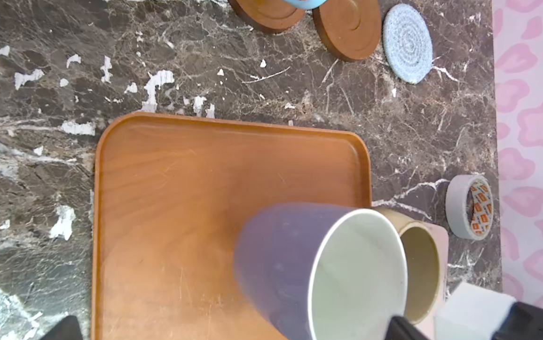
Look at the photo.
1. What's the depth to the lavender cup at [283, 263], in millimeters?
192 mm.
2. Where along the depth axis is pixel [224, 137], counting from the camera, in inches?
11.7 in.
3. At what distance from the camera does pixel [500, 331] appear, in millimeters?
137 mm.
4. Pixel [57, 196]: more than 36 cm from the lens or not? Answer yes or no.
No.
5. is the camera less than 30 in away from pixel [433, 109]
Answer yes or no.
Yes.
